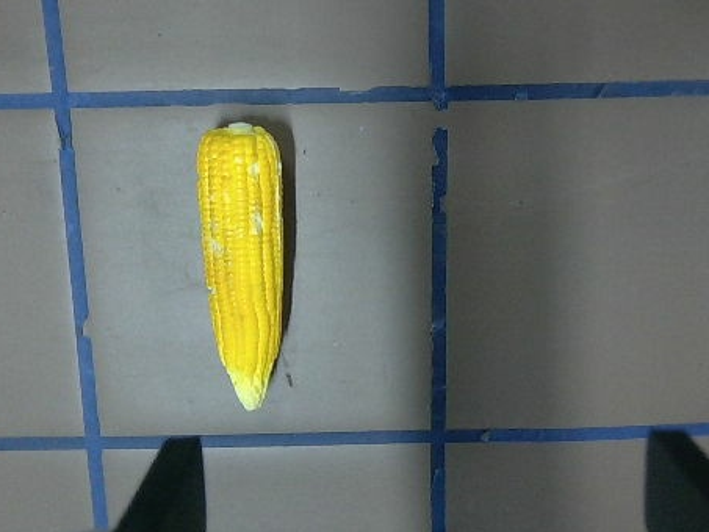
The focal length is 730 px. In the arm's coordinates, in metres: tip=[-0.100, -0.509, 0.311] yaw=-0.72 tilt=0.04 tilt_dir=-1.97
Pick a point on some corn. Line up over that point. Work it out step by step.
Corn: pixel (238, 155)
Going straight down, the gripper lands at: (378, 204)
Error right in the image ~ -0.081 m
Error up in the image ~ 0.039 m
Image right, in the arm's axes = (cos(yaw), sin(yaw)) = (cos(-0.72), sin(-0.72)) = (0.752, -0.659)
Image up, in the arm's axes = (-sin(yaw), cos(yaw)) = (0.659, 0.752)
Move = error right * image right + error up * image up = -0.081 * (0.752, -0.659) + 0.039 * (0.659, 0.752) = (-0.035, 0.083) m
New position = tip + move = (-0.100, -0.509) + (-0.035, 0.083) = (-0.135, -0.426) m
Length of the move = sqrt((-0.035)**2 + 0.083**2) = 0.090 m
Lined up before the move (within 0.02 m)? 0.090 >= 0.02, so no
